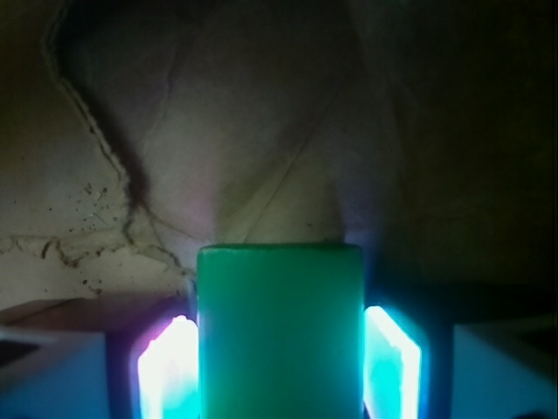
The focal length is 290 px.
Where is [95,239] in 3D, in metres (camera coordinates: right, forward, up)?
(-0.048, 0.080, -0.007)

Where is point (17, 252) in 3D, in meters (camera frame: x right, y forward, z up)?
(-0.074, 0.080, -0.012)

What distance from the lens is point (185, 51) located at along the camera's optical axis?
0.255 feet

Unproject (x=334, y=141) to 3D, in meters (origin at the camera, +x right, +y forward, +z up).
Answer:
(0.018, 0.078, 0.019)

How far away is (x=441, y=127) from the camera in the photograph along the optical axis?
0.076 meters

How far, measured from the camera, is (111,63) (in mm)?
78

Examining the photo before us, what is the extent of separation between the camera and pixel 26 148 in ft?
0.256

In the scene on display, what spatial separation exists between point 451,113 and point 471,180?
1.9 centimetres

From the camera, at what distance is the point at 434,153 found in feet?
0.252

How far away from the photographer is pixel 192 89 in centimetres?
7.8

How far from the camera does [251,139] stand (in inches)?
3.08

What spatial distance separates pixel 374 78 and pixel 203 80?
0.046 meters

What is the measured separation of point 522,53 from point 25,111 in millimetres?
147

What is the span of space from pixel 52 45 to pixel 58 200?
0.045m

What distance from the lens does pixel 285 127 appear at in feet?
0.255

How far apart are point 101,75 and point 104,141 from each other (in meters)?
0.019

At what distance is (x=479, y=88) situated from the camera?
75mm

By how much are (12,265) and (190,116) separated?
7.0cm
